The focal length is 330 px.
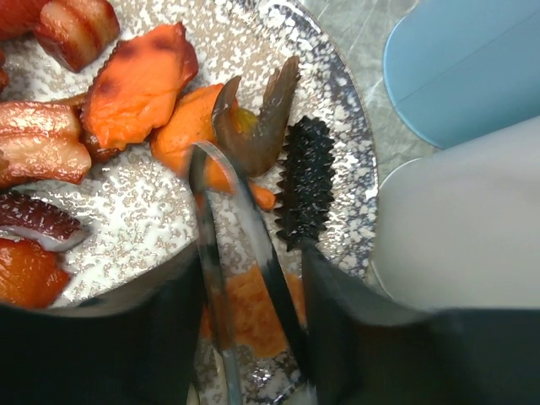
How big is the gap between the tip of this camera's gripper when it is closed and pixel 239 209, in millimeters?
35

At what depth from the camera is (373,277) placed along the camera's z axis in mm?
204

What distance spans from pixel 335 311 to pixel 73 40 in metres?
0.164

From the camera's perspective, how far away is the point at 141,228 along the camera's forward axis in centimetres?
16.6

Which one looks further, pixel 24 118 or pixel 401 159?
pixel 401 159

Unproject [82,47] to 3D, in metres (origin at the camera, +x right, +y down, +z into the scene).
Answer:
(-0.089, -0.075, 0.155)

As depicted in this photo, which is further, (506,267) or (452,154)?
(452,154)

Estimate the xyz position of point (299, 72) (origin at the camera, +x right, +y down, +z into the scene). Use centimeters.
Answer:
(1.8, -7.6, 19.0)

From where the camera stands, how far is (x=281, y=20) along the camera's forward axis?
18.8 cm

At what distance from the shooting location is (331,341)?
78mm

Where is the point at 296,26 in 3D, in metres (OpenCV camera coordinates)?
(0.016, -0.102, 0.188)

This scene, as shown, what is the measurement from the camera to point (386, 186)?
20.5 cm

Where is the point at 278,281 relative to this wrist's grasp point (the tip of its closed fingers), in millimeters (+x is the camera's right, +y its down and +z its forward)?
(10, 11, -27)

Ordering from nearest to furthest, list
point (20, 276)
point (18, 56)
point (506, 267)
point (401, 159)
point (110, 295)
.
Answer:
point (110, 295) < point (506, 267) < point (20, 276) < point (18, 56) < point (401, 159)

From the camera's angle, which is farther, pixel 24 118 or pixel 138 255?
pixel 138 255

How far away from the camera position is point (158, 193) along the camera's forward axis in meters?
0.170

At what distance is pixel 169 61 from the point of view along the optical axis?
154 mm

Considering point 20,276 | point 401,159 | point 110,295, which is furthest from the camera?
point 401,159

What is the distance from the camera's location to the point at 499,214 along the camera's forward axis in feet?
0.382

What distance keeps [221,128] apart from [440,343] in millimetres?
135

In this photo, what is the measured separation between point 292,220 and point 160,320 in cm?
10.2

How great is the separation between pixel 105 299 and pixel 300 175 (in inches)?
4.57

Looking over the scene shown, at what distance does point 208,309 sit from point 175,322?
0.139ft

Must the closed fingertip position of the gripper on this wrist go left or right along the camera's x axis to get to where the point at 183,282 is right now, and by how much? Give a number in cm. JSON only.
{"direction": "left", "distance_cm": 2.0}

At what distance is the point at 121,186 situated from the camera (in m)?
0.166

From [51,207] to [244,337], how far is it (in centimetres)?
10.2

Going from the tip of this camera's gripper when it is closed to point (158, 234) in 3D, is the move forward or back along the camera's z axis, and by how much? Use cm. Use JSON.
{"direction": "forward", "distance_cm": 1.9}
